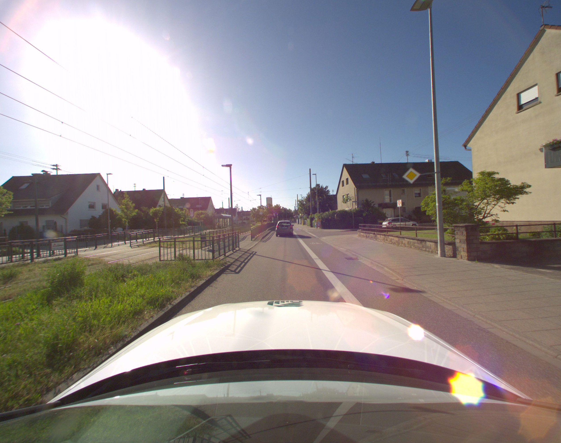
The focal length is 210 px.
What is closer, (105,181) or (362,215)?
(362,215)

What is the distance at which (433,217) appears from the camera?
11.7 metres

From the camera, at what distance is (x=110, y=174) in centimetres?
2848

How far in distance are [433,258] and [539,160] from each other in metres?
11.4

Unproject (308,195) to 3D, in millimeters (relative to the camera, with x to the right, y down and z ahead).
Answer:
(6723, -6054, 49752)

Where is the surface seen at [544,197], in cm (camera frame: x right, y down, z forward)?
(1438, -127, 1154)

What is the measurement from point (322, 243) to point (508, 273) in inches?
362

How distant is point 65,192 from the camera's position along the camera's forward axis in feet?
99.6

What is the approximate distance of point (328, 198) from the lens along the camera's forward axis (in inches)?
1978

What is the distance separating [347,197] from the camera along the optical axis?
119 ft

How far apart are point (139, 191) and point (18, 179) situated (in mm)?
19150

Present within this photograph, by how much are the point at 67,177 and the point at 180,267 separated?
133 feet

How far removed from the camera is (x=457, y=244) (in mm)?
6830

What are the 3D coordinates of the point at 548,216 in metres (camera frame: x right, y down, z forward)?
(14.44, -0.28, 11.44)

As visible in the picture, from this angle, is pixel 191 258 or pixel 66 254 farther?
pixel 66 254

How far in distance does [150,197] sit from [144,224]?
11.2m

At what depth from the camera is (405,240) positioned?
32.4 feet

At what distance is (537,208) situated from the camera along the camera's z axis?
11885mm

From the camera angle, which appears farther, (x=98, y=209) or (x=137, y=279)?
(x=98, y=209)

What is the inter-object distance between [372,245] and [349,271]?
5367 mm

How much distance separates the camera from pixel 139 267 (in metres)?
6.49

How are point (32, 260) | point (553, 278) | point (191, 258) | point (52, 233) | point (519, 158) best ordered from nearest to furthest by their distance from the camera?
point (553, 278) < point (191, 258) < point (32, 260) < point (519, 158) < point (52, 233)

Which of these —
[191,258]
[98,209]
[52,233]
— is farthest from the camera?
[98,209]
